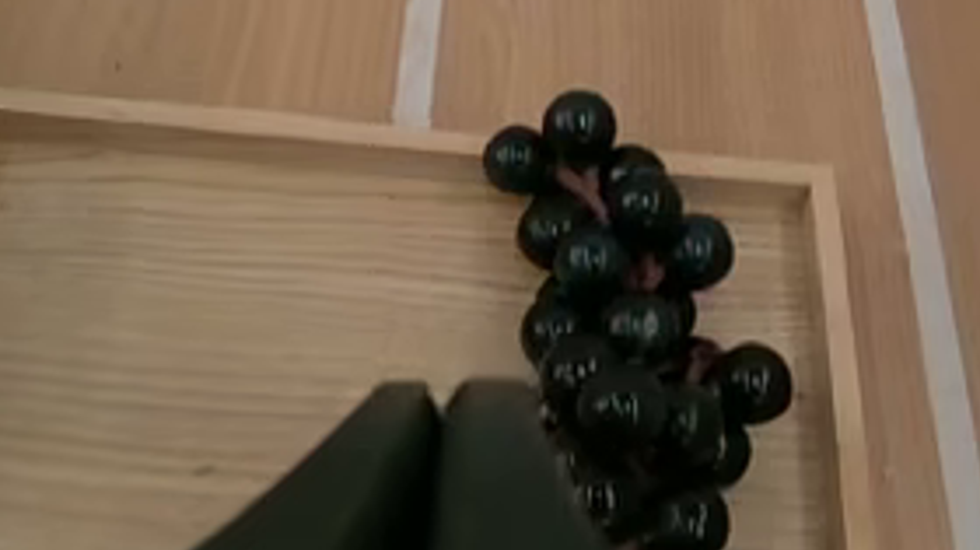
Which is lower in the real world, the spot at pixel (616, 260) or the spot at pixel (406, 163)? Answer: The spot at pixel (406, 163).
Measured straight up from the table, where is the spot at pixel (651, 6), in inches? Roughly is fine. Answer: Approx. 0 inches.
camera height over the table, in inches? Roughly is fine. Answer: Approx. 14 inches.
